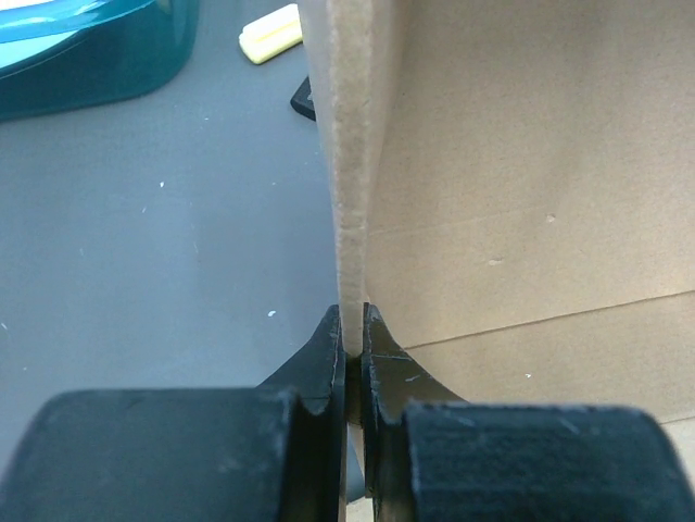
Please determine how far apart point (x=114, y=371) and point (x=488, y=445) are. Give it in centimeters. Close to 23.0 cm.
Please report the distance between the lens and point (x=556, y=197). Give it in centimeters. It's 15.2 cm away.
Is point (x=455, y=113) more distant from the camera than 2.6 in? Yes.
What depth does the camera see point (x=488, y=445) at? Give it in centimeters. I'd estimate 3.1 cm.
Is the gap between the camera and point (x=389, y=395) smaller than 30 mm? No.
